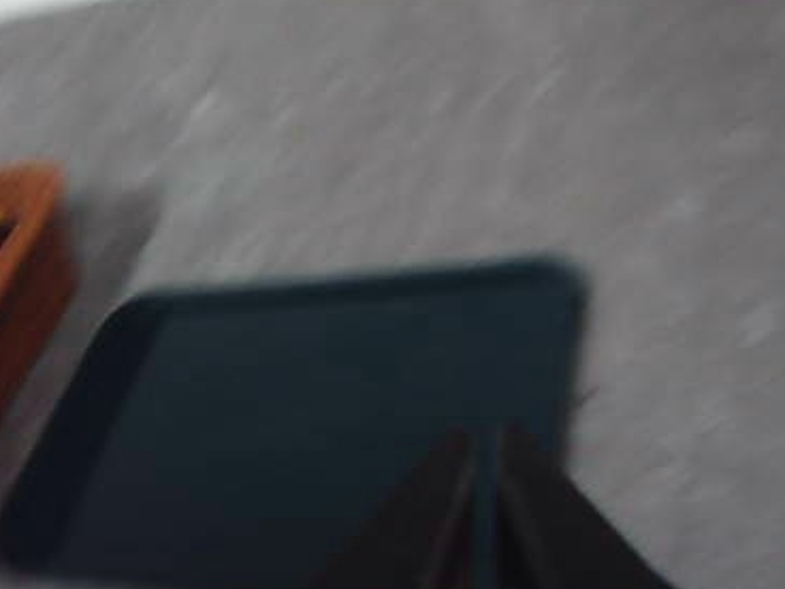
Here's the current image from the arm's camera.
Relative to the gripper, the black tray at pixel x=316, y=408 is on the left.
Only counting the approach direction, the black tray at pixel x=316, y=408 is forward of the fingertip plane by 26.7 cm.
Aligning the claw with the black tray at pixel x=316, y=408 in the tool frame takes 7.3 cm left and 16.0 cm down.
